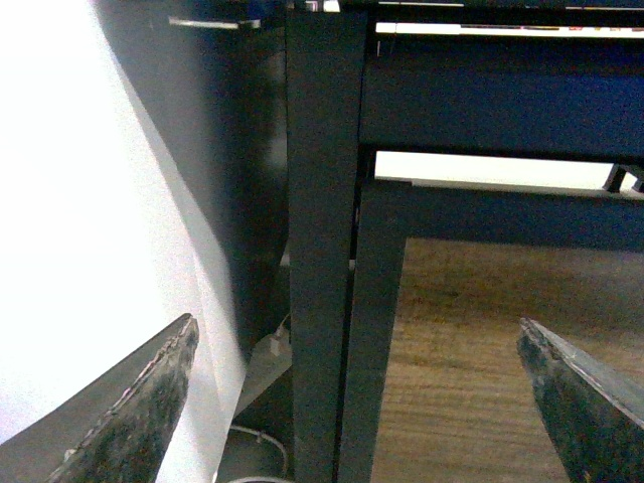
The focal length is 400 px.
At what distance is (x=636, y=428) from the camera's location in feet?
0.220

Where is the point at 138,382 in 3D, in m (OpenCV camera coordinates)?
(-0.034, 0.025, 0.074)

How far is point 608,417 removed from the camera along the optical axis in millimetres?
72

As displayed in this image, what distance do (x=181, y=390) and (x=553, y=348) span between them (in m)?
0.083

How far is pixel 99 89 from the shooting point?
0.571ft

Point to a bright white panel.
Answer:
(92, 201)

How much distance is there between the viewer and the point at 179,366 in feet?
0.292

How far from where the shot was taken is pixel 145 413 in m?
0.076

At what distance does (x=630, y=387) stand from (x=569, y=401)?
12 millimetres

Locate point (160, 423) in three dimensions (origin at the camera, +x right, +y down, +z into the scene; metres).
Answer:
(-0.033, 0.037, 0.082)

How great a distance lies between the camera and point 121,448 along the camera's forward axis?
0.228ft

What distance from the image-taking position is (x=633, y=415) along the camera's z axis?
68mm

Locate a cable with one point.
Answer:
(261,435)

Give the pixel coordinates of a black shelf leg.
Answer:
(322, 253)

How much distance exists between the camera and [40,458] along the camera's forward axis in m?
0.058
